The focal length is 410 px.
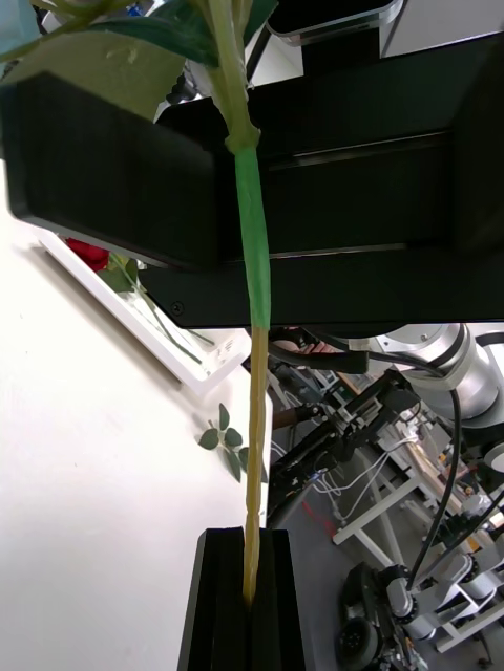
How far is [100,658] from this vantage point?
265mm

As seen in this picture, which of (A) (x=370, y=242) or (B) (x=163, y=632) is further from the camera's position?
(B) (x=163, y=632)

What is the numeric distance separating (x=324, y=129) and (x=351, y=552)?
119.65 inches

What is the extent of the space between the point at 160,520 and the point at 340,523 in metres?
2.834

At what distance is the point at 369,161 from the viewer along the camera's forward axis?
10.0cm

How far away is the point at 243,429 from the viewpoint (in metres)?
0.722

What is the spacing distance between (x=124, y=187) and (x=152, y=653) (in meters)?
0.338

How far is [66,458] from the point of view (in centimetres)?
36.5

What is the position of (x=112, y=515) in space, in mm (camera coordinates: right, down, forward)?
(-120, 158, 359)

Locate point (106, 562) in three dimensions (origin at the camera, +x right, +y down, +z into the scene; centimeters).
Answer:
(-11.3, 17.9, 32.1)

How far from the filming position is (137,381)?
560 millimetres

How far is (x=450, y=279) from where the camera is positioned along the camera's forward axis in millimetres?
102

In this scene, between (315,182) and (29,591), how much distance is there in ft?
0.992

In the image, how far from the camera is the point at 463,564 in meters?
1.859

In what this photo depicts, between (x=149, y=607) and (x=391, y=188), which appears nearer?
(x=391, y=188)

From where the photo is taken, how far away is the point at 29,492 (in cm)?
31.2

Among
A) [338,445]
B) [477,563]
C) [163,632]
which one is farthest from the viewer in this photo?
[477,563]

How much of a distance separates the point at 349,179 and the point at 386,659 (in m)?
2.325

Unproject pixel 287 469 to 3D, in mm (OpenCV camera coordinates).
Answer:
(94, 335, 1032)

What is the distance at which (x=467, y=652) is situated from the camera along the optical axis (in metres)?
2.827

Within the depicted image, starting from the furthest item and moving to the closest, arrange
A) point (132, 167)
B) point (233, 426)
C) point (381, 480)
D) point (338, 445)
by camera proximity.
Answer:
point (381, 480) → point (338, 445) → point (233, 426) → point (132, 167)

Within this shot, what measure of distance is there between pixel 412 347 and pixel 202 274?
0.781 feet

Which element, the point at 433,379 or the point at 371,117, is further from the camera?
the point at 433,379
